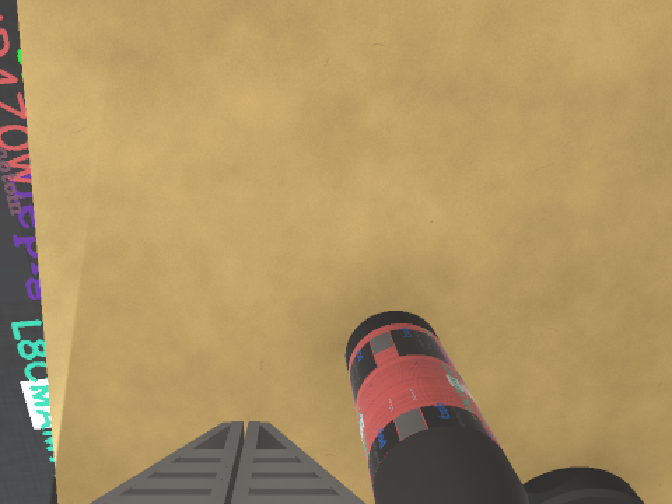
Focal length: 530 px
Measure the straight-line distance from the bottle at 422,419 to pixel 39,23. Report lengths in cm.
22.5 centimetres

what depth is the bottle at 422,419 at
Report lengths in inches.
7.6 inches

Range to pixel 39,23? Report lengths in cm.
22.0 centimetres

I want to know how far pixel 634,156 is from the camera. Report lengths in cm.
26.4 centimetres

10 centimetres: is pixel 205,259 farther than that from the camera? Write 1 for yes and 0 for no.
1

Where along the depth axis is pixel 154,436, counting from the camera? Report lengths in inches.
11.4 inches

